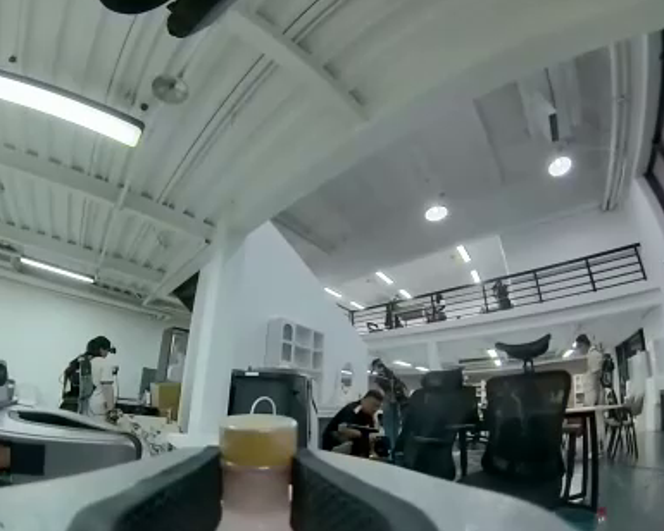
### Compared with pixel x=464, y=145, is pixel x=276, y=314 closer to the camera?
yes

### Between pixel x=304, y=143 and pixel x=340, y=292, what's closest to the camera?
Pretty sure it's pixel x=304, y=143.

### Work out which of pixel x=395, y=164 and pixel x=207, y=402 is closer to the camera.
Pixel x=207, y=402, by the look of it.

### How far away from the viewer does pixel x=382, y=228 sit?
I'd estimate 7.95 metres.

